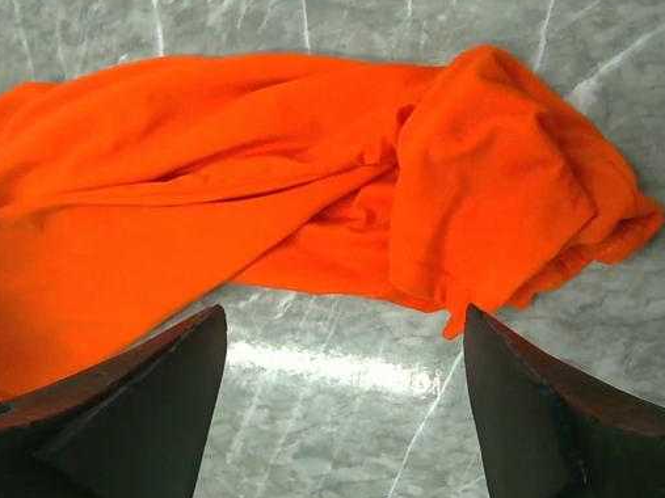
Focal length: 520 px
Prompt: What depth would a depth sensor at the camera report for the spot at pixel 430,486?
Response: 29.6 cm or so.

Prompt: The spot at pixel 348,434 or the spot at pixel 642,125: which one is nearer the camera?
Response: Looks like the spot at pixel 642,125.

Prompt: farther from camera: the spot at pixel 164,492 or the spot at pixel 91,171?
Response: The spot at pixel 91,171, it's more distant.

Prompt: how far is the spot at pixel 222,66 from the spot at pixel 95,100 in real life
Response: It comes to 9.2 cm.

